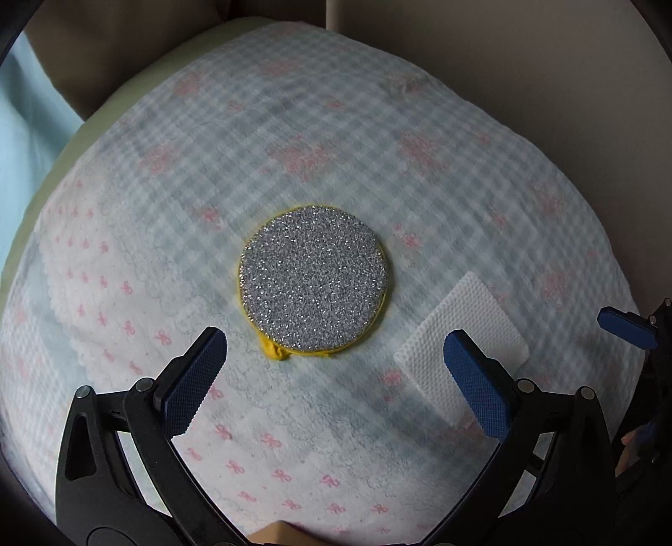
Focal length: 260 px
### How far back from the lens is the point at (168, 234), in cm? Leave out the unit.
19.0

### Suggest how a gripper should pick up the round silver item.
Grasp it gently by opposite edges.

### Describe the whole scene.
A round, glittery silver pad with a yellow edge lies on a pale patterned fabric, with a folded white napkin-like piece beside it. The fabric has blue-and-white checks, pink flowers and small pink bows. Black gripper fingers with blue pads reach in from the lower part of the view.

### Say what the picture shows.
The picture shows a sparkly silver scrubbing pad with a yellow rim and a folded white napkin-like piece on a floral checked fabric, seen past black gripper fingers with blue pads.

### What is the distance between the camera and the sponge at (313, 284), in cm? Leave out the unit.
17.1

